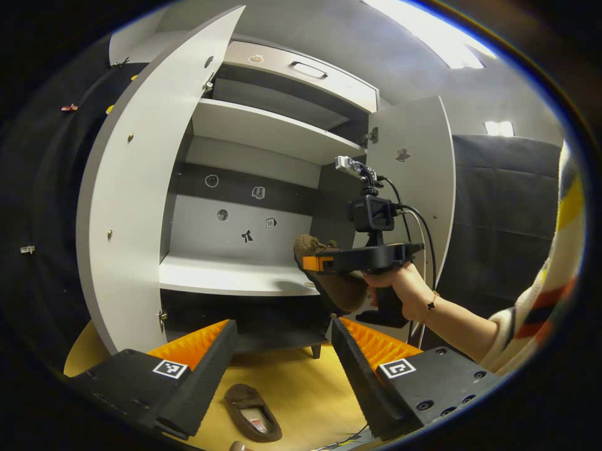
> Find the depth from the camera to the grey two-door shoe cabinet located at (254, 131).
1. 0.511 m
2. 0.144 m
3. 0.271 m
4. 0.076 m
1. 0.511 m
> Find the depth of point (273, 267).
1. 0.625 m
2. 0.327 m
1. 0.625 m
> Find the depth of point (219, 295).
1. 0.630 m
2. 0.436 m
1. 0.630 m
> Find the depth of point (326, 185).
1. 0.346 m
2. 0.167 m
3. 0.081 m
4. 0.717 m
4. 0.717 m
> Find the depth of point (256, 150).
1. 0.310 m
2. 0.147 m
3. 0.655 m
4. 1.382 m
3. 0.655 m
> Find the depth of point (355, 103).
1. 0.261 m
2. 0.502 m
2. 0.502 m
